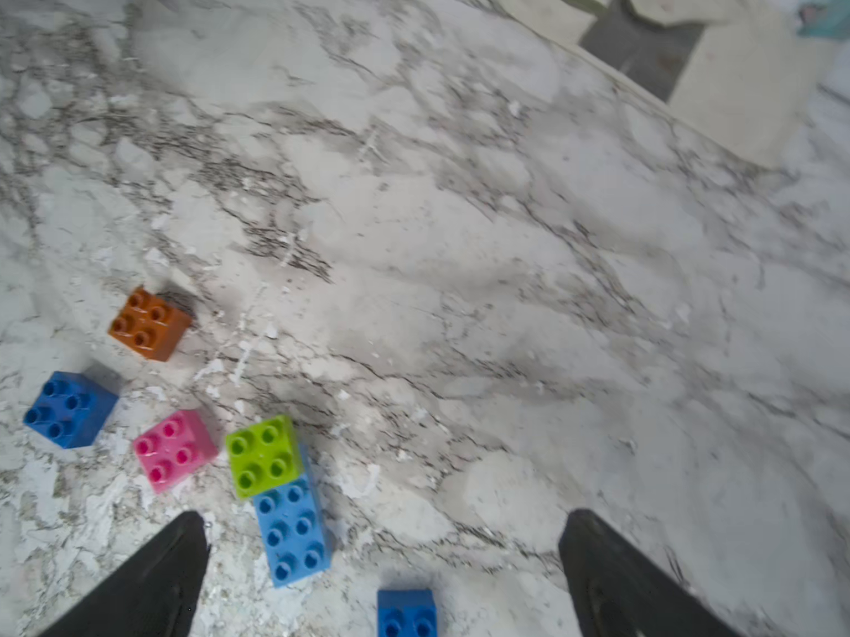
The approach-axis offset between the TCP and the dark blue brick seen at 407,622 is 4.6 cm.
The remaining forward travel before the fingers are even with the pink brick seen at 174,448 is 9.4 cm.
Relative to the end effector, the pink brick seen at 174,448 falls on the left.
In the gripper's forward direction, the gap from the tips to the light blue brick seen at 291,530 measures 7.1 cm.
